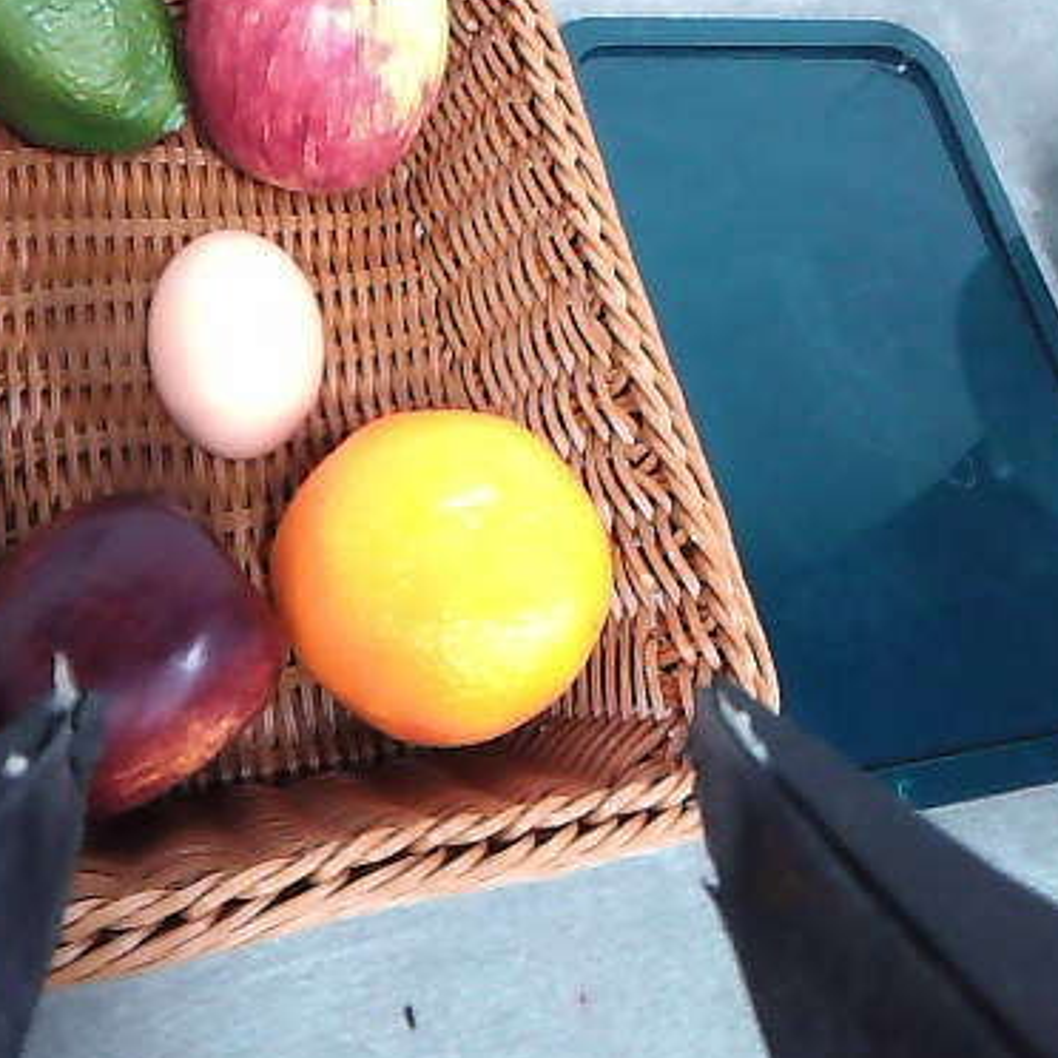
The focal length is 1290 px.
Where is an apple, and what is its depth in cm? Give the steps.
Location: (317, 4)
Endpoints: (185, 27), (444, 64)
Size in the image = sqrt((444 - 185)**2 + (64 - 27)**2) = 262 px
Physical size ~ 6.8 cm
Distance = focal length * physical size / size in the image = 1290 * 6.8 / 262 = 33.5 cm
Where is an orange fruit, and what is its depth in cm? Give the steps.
Location: (442, 550)
Endpoints: (327, 457), (563, 692)
Size in the image = sqrt((563 - 327)**2 + (692 - 457)**2) = 333 px
Physical size ~ 7.3 cm
Distance = focal length * physical size / size in the image = 1290 * 7.3 / 333 = 28.3 cm
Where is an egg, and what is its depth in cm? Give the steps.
Location: (234, 308)
Endpoints: (236, 231), (236, 456)
Size in the image = 456 - 231 = 225 px
Physical size ~ 5.6 cm
Distance = focal length * physical size / size in the image = 1290 * 5.6 / 225 = 32.1 cm
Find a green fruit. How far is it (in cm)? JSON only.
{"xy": [24, 9], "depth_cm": 32.1}
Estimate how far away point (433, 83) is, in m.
0.349
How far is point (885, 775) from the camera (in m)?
0.354
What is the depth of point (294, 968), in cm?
29.9
